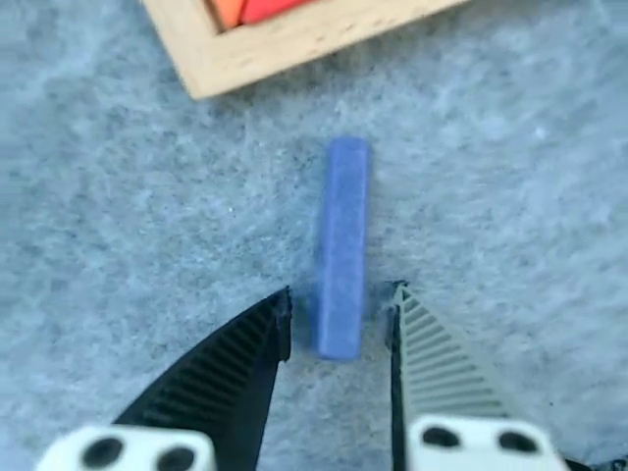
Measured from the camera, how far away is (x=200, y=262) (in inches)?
4.54

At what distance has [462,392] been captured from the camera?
0.283ft

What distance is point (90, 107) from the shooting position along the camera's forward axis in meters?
0.096

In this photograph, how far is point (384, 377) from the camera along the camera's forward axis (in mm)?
137

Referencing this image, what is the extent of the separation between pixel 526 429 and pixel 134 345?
0.339 ft

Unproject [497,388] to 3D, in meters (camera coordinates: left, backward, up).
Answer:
(-0.036, -0.087, -0.030)

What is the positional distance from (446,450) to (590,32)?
0.085 m

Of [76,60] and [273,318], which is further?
[273,318]

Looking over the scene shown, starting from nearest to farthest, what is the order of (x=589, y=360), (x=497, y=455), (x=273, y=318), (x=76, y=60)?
(x=497, y=455), (x=76, y=60), (x=273, y=318), (x=589, y=360)

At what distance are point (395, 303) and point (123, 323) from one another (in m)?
0.076

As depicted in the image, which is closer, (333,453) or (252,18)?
(252,18)

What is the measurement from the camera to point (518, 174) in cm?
10.5

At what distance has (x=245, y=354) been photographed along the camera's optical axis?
103mm

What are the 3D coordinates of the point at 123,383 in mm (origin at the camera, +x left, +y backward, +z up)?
(59, -136, -46)

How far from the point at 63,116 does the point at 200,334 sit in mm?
66

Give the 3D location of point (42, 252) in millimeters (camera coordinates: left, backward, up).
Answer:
(69, -114, -5)

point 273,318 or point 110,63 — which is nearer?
point 110,63

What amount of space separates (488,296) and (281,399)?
0.231ft

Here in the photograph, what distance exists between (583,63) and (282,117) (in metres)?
0.064

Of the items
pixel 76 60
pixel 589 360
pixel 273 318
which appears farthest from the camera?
pixel 589 360

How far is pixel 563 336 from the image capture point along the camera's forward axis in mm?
130

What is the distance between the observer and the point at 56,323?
12.5 cm

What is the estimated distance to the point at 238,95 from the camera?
95mm
